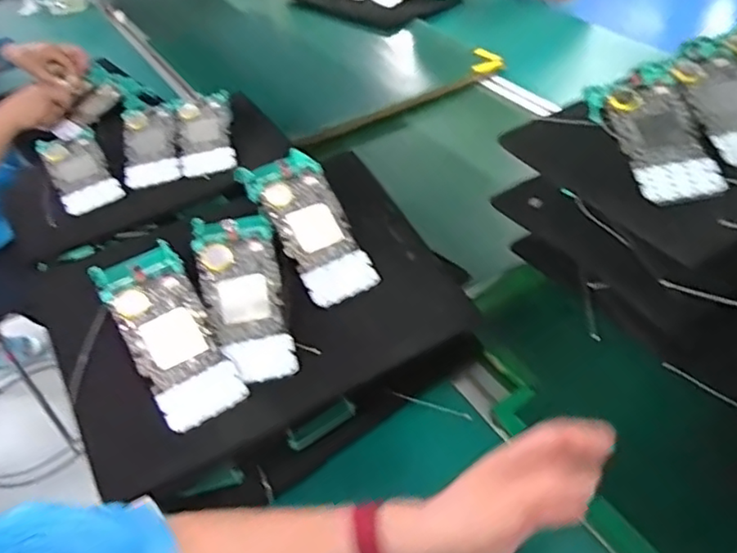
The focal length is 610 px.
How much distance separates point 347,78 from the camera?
4.604 ft

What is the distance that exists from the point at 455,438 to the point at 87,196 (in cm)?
54.4

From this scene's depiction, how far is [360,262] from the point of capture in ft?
1.955

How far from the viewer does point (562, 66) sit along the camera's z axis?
1.393 m

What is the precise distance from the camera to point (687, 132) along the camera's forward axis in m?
0.558

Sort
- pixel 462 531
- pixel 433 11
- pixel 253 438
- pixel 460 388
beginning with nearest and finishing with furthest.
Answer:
pixel 462 531 < pixel 253 438 < pixel 460 388 < pixel 433 11

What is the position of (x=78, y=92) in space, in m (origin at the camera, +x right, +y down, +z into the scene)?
(-0.529, -0.336, 1.118)

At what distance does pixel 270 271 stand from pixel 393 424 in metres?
0.197

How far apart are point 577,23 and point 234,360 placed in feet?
3.809

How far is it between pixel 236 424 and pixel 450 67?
1070 millimetres

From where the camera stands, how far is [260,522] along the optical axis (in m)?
0.422

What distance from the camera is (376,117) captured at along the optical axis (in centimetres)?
102.2

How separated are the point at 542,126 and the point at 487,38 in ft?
2.768

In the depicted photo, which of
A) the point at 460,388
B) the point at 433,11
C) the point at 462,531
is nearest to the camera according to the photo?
the point at 462,531

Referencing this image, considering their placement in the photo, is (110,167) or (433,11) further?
(433,11)

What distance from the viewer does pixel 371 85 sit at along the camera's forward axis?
4.555 ft

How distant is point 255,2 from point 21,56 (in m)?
0.756

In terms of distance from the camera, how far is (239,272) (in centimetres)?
55.7

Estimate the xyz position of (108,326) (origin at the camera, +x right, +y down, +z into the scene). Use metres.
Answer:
(-0.222, 0.043, 0.525)

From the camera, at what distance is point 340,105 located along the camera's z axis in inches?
55.86

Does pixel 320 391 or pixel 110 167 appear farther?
pixel 110 167

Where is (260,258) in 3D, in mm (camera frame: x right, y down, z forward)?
(-99, -17, 563)
